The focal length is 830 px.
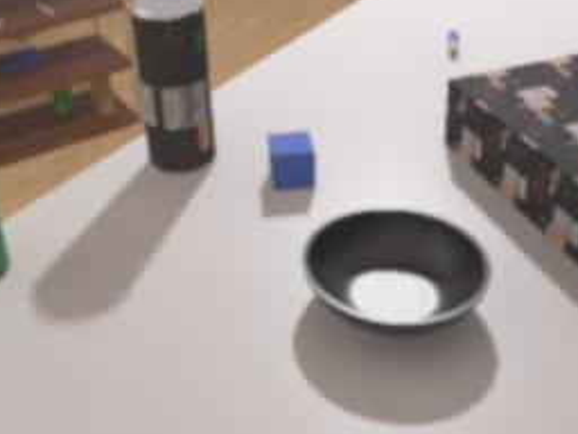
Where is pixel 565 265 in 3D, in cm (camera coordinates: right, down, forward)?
(16.4, 2.6, 53.5)

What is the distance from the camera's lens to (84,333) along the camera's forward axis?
1.606ft

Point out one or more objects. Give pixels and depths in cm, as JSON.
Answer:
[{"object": "can", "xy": [174, 80], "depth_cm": 57.4}, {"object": "bowl", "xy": [396, 270], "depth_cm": 52.7}]

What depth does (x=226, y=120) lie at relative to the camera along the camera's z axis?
0.692 metres

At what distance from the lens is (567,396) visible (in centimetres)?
45.3

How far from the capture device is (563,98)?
23.33 inches

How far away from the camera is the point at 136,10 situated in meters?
0.554

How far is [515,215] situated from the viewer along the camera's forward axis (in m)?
0.577

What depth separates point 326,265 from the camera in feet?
1.698

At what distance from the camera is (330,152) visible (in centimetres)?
64.7
